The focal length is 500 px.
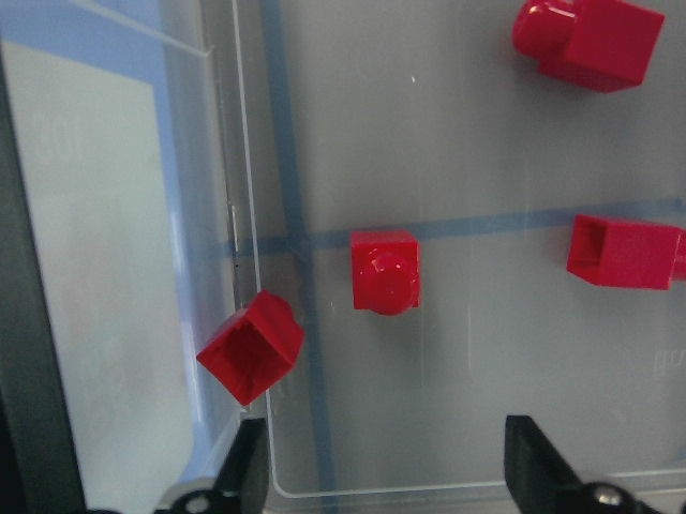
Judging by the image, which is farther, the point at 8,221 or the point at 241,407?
the point at 241,407

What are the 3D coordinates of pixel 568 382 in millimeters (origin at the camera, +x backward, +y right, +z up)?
(-282, 126, -70)

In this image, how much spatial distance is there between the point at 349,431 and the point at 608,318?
0.157 meters

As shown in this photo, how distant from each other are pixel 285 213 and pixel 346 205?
32 millimetres

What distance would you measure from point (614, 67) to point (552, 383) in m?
0.168

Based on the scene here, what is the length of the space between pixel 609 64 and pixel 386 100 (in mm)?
100

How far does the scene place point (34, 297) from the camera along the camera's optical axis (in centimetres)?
9.7

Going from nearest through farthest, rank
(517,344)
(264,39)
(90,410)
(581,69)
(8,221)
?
1. (8,221)
2. (90,410)
3. (581,69)
4. (264,39)
5. (517,344)

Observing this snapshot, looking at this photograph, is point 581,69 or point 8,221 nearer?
point 8,221

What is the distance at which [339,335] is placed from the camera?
274 mm

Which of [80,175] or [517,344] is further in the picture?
[517,344]

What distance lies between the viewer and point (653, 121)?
0.253 m

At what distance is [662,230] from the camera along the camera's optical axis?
22.9 centimetres

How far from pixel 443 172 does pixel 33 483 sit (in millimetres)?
213

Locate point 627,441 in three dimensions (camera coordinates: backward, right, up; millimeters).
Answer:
(-289, 164, -107)

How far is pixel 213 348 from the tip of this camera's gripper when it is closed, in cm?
8.7

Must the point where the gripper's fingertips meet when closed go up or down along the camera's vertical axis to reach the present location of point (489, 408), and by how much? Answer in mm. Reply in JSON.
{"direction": "down", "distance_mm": 28}

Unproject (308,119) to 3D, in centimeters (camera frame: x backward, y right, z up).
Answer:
(-25.1, -1.9, 7.1)

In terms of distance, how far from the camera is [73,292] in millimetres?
146

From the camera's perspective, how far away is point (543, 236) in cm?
26.5

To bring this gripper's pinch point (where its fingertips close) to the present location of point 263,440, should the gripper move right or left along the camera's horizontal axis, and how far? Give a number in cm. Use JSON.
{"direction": "left", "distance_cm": 3.6}

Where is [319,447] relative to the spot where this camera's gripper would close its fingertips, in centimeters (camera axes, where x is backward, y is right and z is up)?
(-12.6, -2.7, -5.1)

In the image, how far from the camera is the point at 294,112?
0.250 meters

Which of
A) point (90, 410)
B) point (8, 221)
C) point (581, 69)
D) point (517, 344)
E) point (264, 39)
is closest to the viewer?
point (8, 221)

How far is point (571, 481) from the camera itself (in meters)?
0.113

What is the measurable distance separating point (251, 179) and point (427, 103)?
0.097 meters

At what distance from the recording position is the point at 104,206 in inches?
6.69
